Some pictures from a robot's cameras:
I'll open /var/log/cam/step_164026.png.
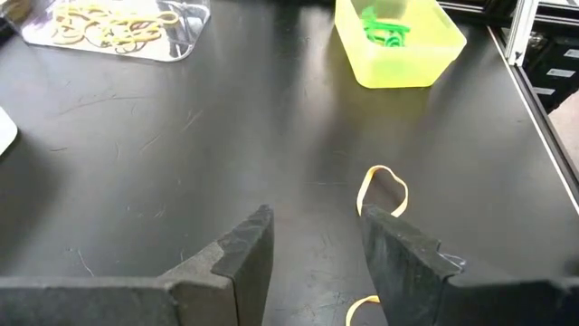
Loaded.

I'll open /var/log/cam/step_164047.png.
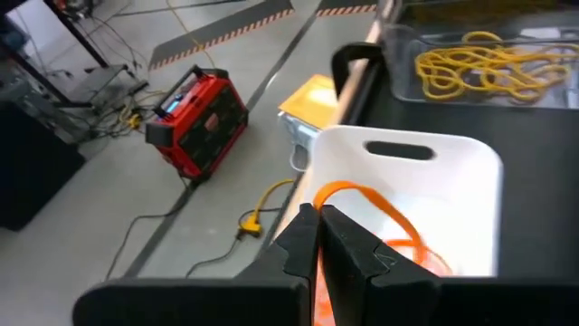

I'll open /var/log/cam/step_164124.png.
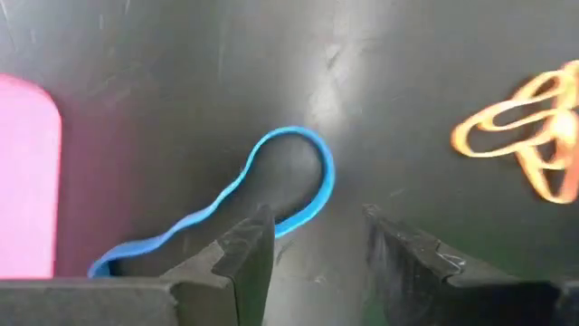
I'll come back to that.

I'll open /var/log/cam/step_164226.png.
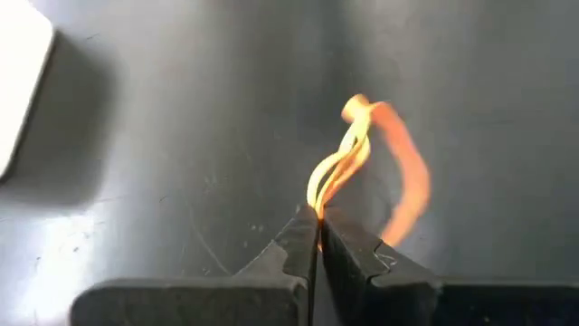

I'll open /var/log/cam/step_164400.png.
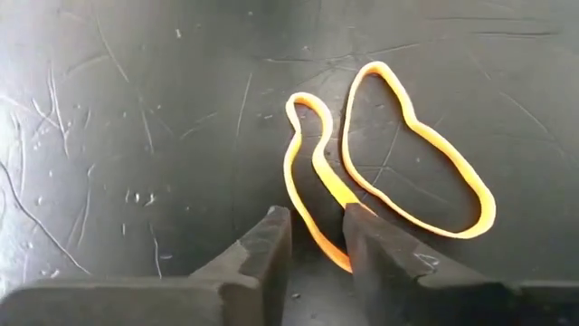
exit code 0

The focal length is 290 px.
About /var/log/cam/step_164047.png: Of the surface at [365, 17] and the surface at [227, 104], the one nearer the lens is the surface at [227, 104].
